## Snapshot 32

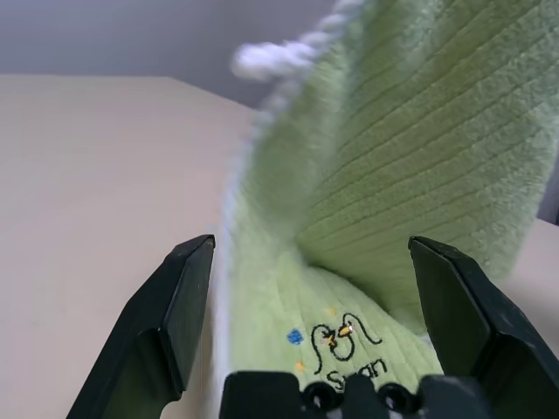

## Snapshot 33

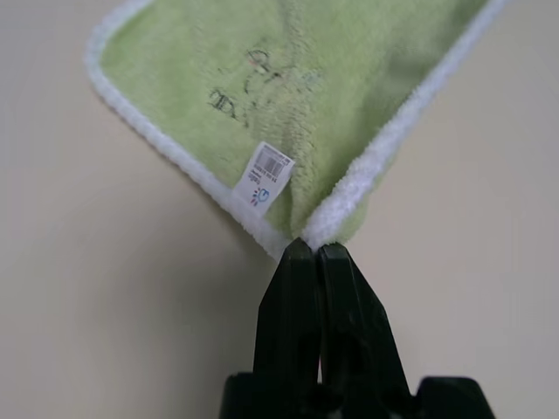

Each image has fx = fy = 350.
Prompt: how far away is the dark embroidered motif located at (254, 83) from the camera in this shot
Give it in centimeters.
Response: 18.0 centimetres

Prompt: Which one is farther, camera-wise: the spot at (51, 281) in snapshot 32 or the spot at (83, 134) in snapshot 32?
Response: the spot at (83, 134) in snapshot 32

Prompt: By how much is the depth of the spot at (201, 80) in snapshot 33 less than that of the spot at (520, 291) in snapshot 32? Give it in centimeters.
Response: 23.5 centimetres

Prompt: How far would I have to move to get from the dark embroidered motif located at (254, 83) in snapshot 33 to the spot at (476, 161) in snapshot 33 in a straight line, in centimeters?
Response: 14.1 centimetres

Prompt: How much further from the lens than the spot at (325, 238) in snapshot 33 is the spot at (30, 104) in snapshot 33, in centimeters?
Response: 10.5 centimetres

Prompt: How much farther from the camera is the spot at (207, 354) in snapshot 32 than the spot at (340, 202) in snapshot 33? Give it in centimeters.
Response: 12.4 centimetres

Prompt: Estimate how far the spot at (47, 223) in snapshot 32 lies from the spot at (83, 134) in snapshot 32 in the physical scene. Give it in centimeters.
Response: 26.5 centimetres

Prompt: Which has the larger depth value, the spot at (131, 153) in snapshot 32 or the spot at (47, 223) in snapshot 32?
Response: the spot at (131, 153) in snapshot 32

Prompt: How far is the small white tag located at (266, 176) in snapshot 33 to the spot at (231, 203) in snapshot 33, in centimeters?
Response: 2.1 centimetres

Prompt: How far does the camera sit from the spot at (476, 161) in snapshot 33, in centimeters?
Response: 20.8 centimetres

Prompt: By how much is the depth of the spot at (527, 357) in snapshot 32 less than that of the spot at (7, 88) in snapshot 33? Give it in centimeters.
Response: 15.4 centimetres

